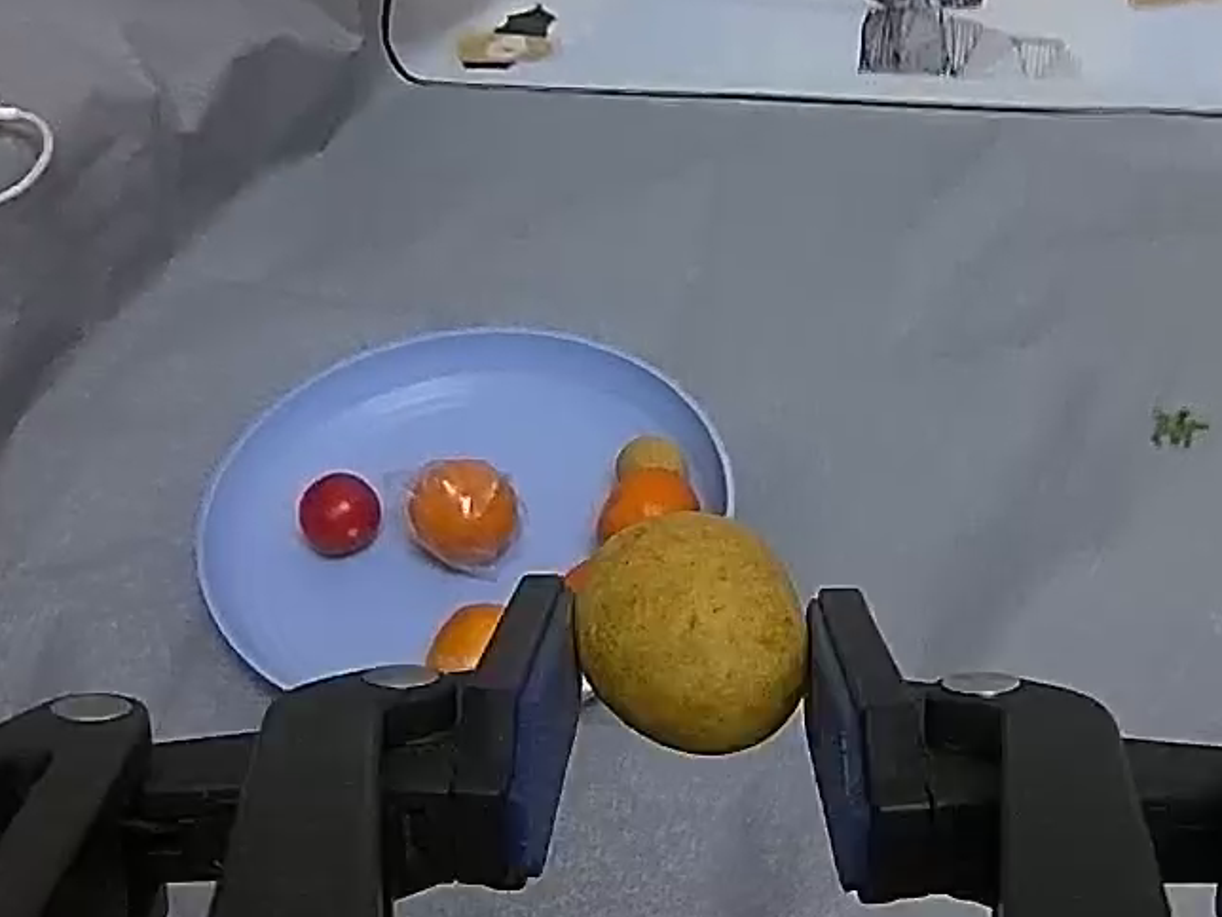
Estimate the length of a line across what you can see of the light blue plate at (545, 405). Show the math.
Actual size ~ 19.7 cm
Edge pixels: (204, 599), (660, 374)
Size in pixels = sqrt((660 - 204)**2 + (599 - 374)**2) = 508 px
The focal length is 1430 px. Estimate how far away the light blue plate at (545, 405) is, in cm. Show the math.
Depth = focal length * actual size / size in pixels = 1430 * 19.7 / 508 = 55.5 cm
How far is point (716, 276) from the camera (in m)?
0.643
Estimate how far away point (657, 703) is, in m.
0.128
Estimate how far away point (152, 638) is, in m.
0.487
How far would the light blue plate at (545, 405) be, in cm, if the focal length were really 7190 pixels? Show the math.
Depth = focal length * actual size / size in pixels = 7190 * 19.7 / 508 = 278.8 cm
